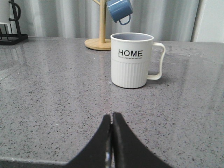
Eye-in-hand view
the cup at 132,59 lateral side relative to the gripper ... Right
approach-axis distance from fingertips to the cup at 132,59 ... 19.8 cm
